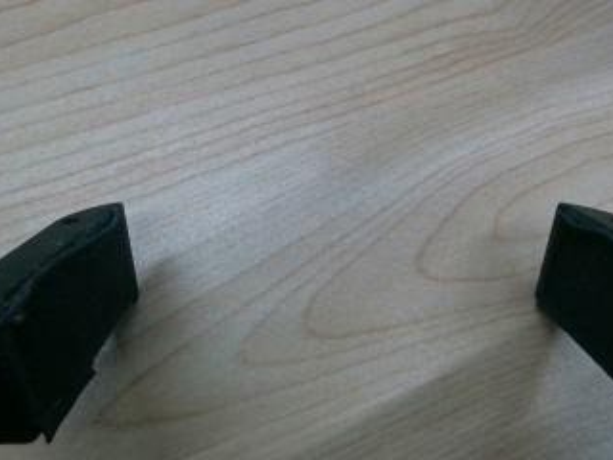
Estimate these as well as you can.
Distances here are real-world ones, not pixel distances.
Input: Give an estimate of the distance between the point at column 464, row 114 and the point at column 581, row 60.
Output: roughly 0.052 meters
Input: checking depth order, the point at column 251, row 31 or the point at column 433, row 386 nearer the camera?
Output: The point at column 433, row 386, by the look of it.
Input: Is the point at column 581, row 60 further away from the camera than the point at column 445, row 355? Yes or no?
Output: Yes.
